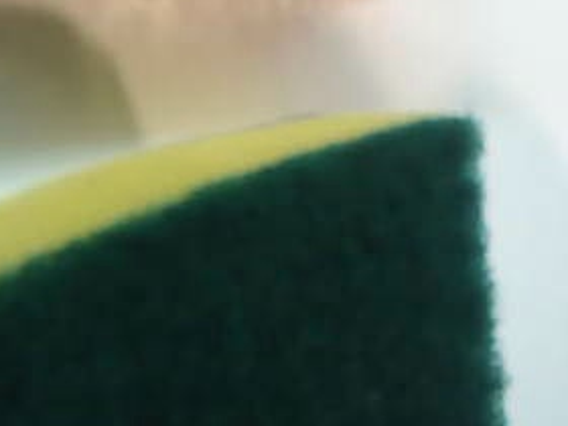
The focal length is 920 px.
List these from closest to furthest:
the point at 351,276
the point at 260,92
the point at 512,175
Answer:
1. the point at 351,276
2. the point at 260,92
3. the point at 512,175

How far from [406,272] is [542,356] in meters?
0.078

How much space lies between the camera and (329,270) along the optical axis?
8.3 cm

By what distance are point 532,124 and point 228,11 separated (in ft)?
0.219

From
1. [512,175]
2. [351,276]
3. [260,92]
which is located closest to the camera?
[351,276]

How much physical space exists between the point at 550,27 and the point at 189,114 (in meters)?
0.082

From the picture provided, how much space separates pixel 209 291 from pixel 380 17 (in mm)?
67

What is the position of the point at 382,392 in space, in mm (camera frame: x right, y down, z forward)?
(9, 17, 88)

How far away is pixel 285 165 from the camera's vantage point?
0.082 m

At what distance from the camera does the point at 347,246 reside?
0.084 m

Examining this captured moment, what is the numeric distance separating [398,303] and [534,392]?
0.076m

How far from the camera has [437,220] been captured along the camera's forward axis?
3.53 inches

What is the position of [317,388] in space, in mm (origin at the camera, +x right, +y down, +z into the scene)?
(3, 16, 86)

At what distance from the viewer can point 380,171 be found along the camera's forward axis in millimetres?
86

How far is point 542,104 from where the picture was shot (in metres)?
0.161

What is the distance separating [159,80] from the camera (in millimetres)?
107

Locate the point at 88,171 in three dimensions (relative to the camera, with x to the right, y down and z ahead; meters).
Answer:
(-0.021, -0.005, 0.099)

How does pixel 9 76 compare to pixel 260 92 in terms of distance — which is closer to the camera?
pixel 9 76

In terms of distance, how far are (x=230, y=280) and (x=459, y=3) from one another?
0.083m

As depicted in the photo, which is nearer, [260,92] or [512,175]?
[260,92]

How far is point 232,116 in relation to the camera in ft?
0.374

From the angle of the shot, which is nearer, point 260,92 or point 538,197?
point 260,92

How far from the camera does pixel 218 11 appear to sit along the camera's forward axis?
11.3 cm
